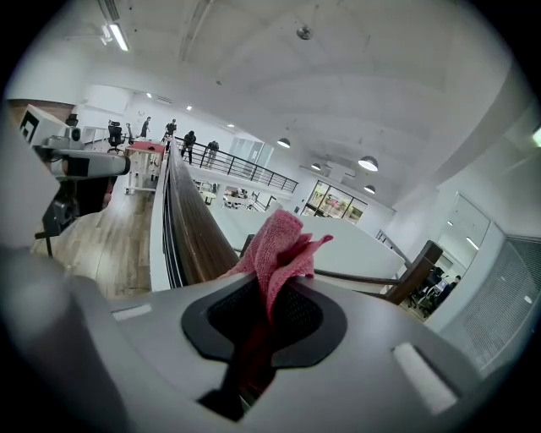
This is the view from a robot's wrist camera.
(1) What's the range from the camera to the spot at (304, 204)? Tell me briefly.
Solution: Close to 741 centimeters.
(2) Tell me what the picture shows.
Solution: A gripper holds a pink cloth near a brown handrail on an upper level of a bright, white-walled indoor space, with railings, hanging lamps and windows in the background.
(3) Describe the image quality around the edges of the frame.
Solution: The corners are dark and the view is strongly curved, as with a fisheye lens.
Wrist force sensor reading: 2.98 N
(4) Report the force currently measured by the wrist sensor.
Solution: The wrist sensor measures a force of 2.98 N.
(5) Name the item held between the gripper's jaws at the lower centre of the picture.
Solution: A pink cloth
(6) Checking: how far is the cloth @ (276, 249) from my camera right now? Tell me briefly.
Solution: Roughly 10 centimeters from the viewpoint.
